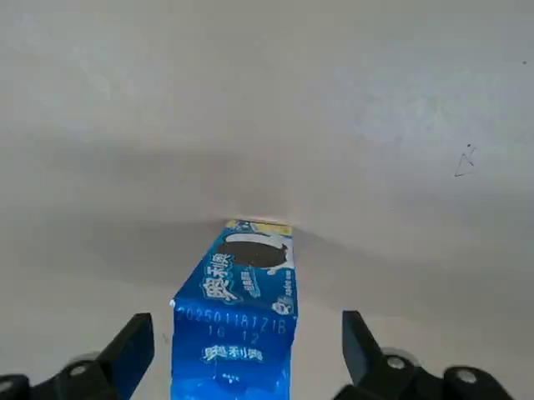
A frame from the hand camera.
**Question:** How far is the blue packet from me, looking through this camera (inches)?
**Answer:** 6.0 inches

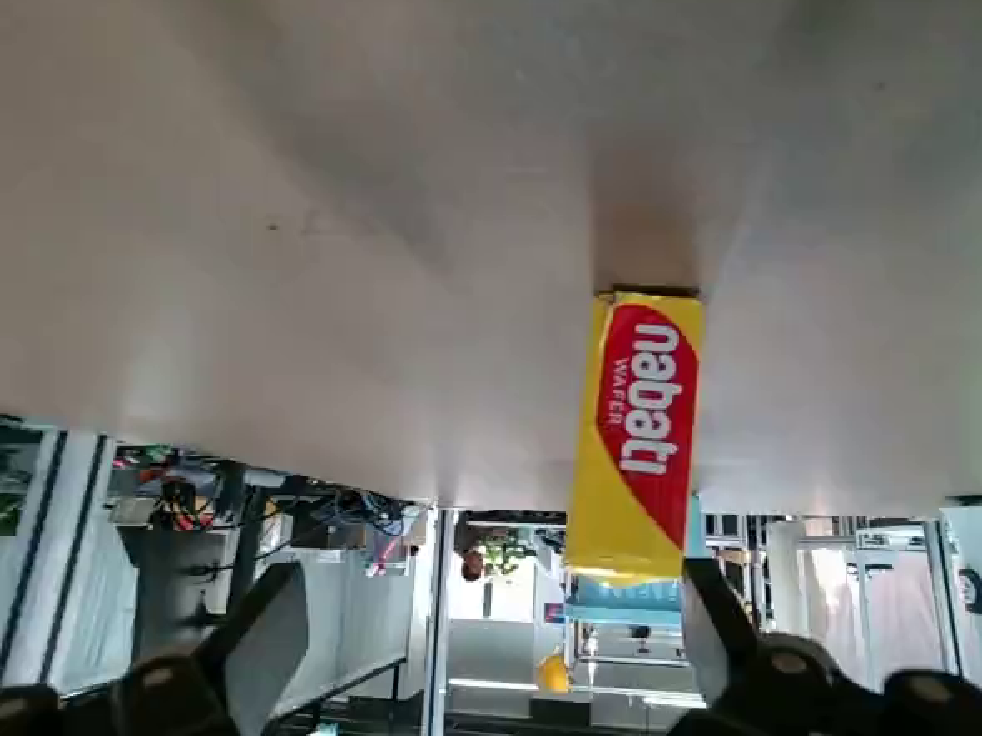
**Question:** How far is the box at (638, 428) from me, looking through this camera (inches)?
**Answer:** 7.8 inches

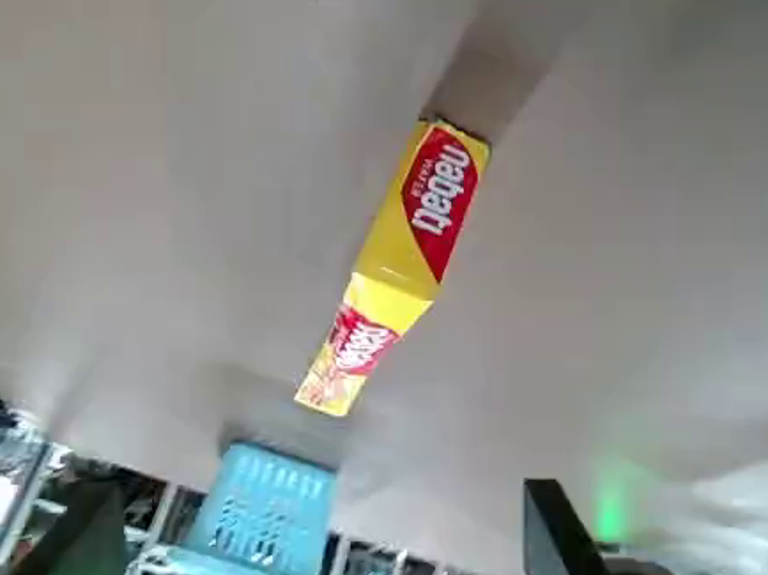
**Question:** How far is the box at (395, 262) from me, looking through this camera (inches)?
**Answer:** 11.2 inches

